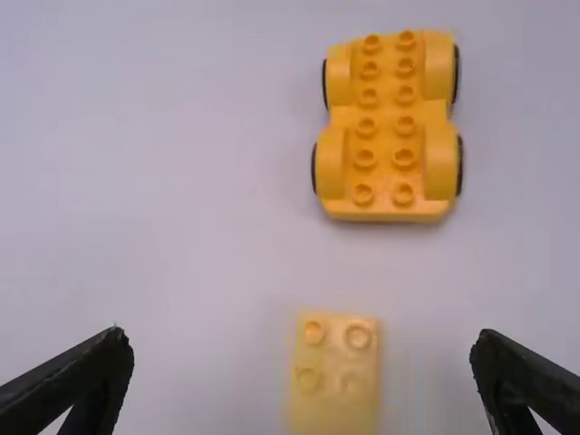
Question: how do i move the hand so it points straight at the pale-yellow block at 334,385, left/right and up/down
I need it in metres.
Answer: 0.012 right, 0.033 down

Question: Let me know the depth of the pale-yellow block at 334,385. I need it in metres. Digits only.
Answer: 0.123

